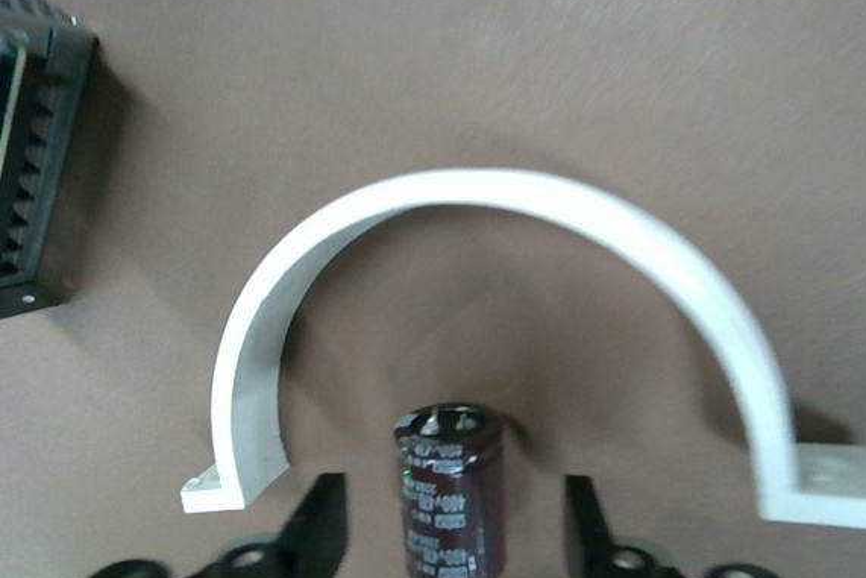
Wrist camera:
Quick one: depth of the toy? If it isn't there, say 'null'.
null
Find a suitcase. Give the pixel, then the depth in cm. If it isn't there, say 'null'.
null
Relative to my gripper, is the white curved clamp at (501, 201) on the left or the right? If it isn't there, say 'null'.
Right.
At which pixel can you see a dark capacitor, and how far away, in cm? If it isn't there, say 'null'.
(448, 531), 15.0 cm
